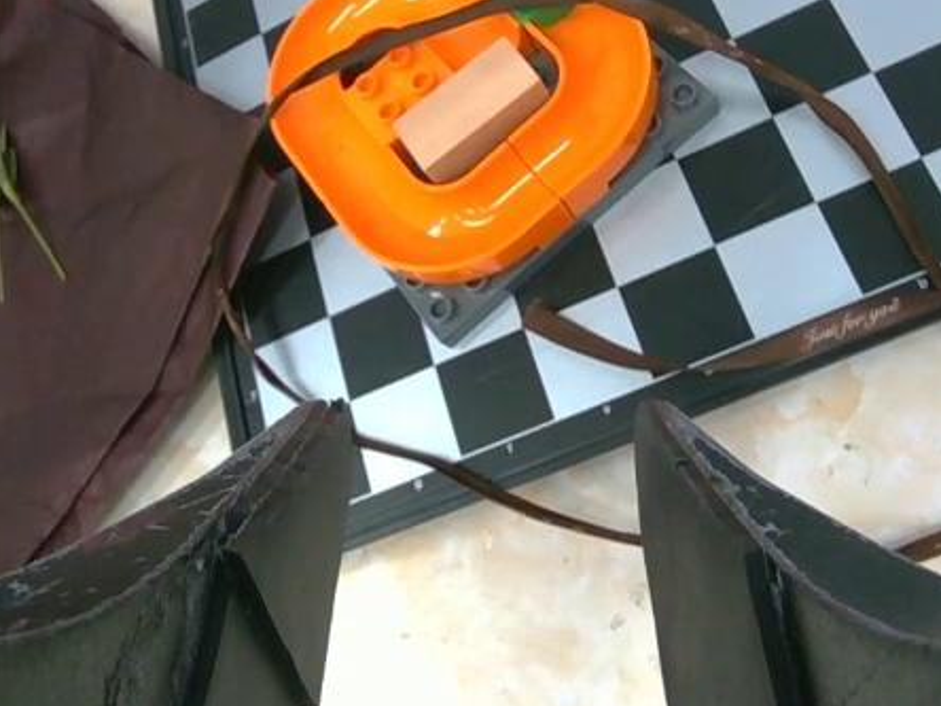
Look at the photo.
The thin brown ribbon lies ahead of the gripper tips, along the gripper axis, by 3.5 in.
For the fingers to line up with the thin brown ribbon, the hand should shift 4.3 in right.
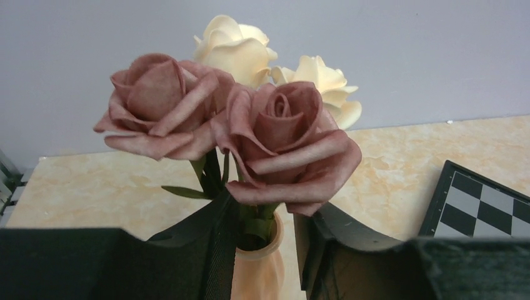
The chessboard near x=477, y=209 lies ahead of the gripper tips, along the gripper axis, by 3.0 in.
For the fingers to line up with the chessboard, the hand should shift 10.1 in right.
